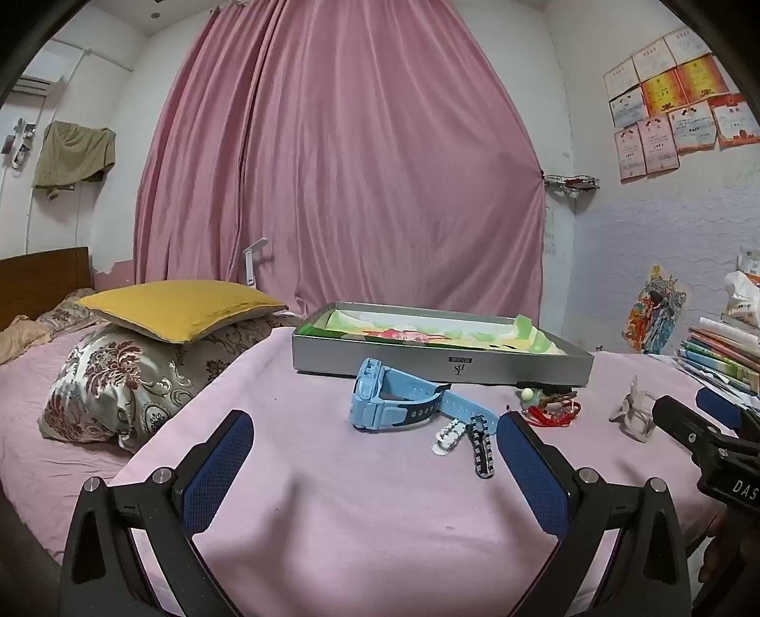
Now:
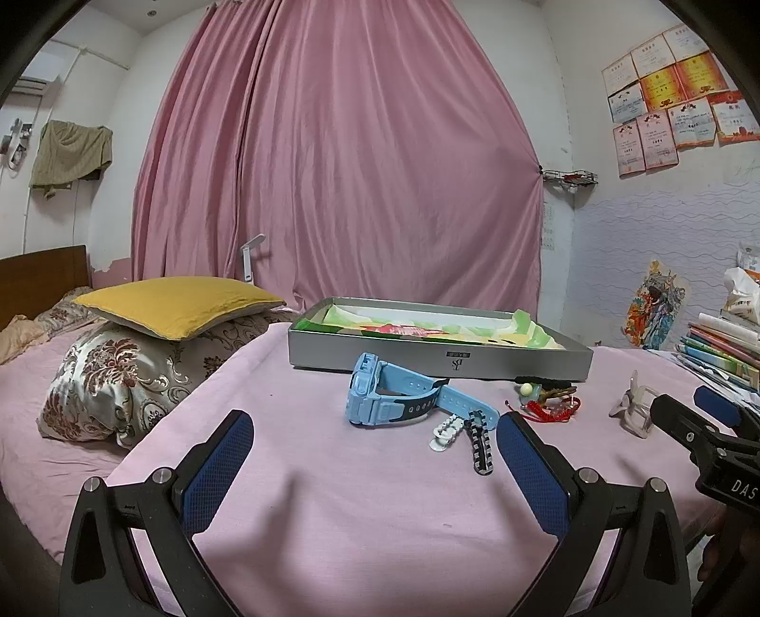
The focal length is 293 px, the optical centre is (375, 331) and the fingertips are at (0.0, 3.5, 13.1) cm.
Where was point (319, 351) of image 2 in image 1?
[323, 356]
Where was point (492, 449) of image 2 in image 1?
[493, 453]
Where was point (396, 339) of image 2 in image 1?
[399, 344]
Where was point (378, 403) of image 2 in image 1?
[381, 407]
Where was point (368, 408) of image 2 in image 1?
[372, 412]
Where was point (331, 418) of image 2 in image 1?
[335, 423]
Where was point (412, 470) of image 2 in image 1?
[415, 474]
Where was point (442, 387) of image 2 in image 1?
[444, 392]
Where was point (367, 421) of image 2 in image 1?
[370, 425]
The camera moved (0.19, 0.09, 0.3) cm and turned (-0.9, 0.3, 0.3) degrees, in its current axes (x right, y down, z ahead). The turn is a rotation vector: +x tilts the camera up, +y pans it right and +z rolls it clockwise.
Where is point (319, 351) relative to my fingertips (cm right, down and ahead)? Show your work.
Match in image 1: (323, 356)
Lens distortion: small
Without the rotation = (323, 356) rotated by (0.9, -0.3, -0.3) degrees = (322, 352)
Shift in x = 322 − 319 = 3 px, too small to triangulate
Depth ≈ 27.1 cm
Right of the camera = (x − centre x) × depth ÷ focal length = (319 − 375) × 27.1 ÷ 293 = -5.2 cm
Down from the camera = (y − centre y) × depth ÷ focal length = (351 − 331) × 27.1 ÷ 293 = 1.8 cm
From the fingertips = (right, down, depth) − fingertips = (-5.2, 1.8, 27.1) − (0.0, 3.5, 13.1) = (-5.2, -1.7, 14.0) cm
Between the fingers? no
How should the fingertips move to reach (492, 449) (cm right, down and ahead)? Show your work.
Match in image 1: (493, 453)
Lens distortion: too large to triangulate
Depth ≈ 17.3 cm
Right of the camera ≈ 7.8 cm
Down from the camera ≈ 7.9 cm
From the fingertips = (right, down, depth) − fingertips = (7.8, 7.9, 17.3) − (0.0, 3.5, 13.1) = (7.8, 4.4, 4.2) cm
Between the fingers? no
